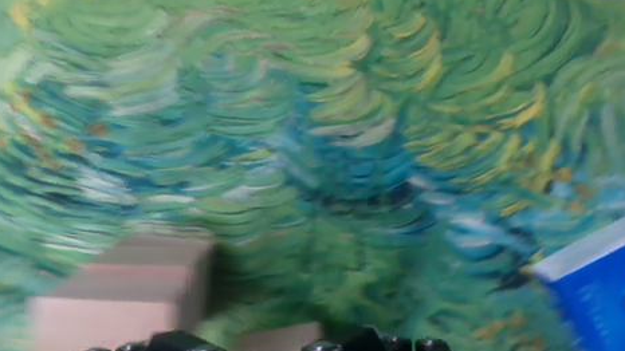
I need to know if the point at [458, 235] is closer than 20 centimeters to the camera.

No.

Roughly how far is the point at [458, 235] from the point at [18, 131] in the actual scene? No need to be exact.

32 centimeters.

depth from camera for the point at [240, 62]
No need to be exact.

43 centimeters.

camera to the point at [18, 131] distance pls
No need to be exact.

42 centimeters.

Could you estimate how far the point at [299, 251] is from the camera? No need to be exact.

44 centimeters.

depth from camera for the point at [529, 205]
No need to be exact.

45 centimeters.

